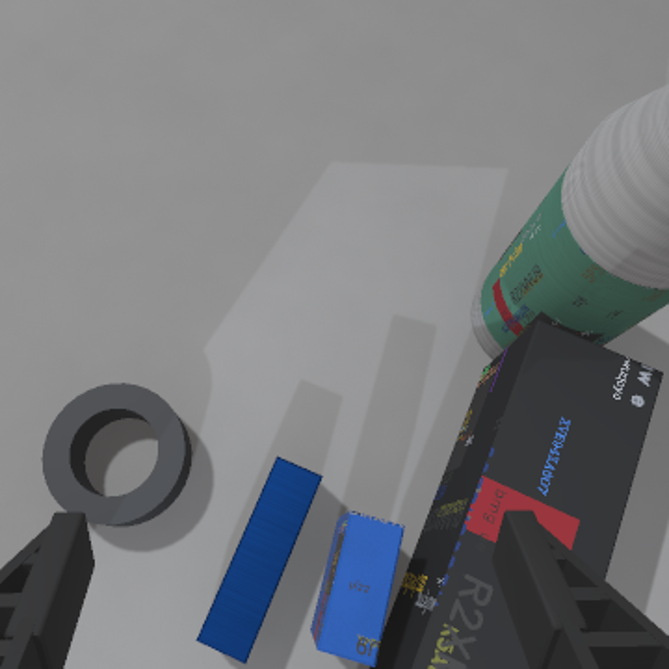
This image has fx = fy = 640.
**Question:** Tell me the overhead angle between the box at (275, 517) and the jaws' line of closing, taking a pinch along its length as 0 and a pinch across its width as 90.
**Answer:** 66 deg

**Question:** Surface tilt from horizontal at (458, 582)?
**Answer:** 1 deg

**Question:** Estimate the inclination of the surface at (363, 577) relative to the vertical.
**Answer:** 90 deg

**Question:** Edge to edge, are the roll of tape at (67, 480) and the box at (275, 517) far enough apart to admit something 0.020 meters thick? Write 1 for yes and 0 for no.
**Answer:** 1

